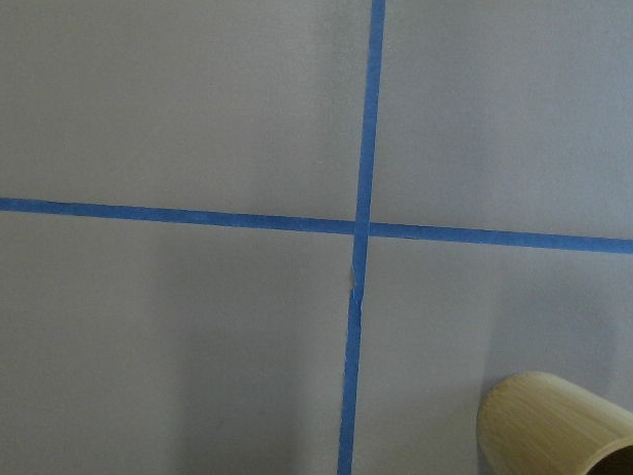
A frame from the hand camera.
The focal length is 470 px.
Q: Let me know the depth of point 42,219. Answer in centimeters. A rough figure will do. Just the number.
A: 36
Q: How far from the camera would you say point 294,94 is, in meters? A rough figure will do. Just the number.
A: 0.36
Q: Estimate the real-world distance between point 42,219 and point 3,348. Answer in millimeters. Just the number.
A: 102
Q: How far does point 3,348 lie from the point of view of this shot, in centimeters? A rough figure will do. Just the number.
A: 36
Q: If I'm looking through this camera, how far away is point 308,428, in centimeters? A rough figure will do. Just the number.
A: 34
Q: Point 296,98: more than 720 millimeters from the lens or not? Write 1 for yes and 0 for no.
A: 0
